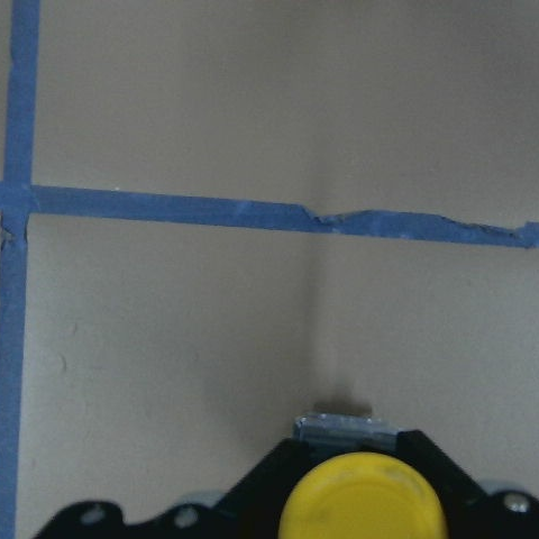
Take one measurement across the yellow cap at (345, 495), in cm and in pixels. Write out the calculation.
Real span ≈ 3.5 cm
Opposite edges: (290, 495), (437, 495)
Apparent span = 437 - 290 = 147 px
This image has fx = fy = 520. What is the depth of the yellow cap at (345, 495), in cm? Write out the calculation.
Depth = focal length × real span / apparent span = 520 × 3.5 / 147 = 12.4 cm
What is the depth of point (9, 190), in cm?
19.0
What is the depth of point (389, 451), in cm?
14.9
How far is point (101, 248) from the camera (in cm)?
19.2
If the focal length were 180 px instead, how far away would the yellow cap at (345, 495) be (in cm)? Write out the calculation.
Depth = focal length × real span / apparent span = 180 × 3.5 / 147 = 4.3 cm
